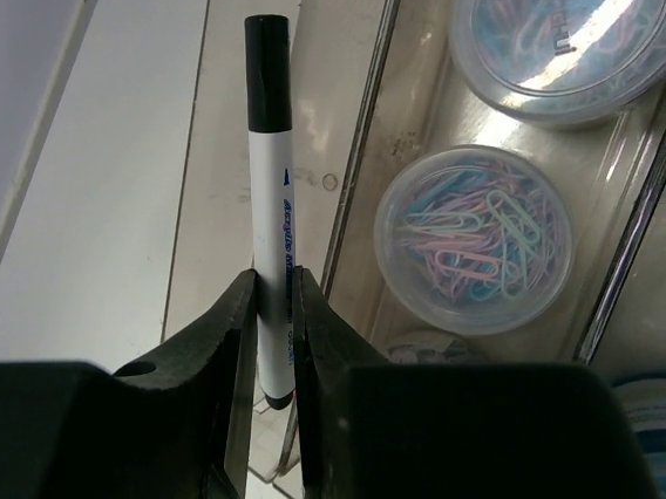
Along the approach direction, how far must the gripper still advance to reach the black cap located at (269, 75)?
Roughly 1.0 inches ahead of the tips.
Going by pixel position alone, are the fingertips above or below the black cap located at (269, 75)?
The fingertips appear below the black cap located at (269, 75) in the photo.
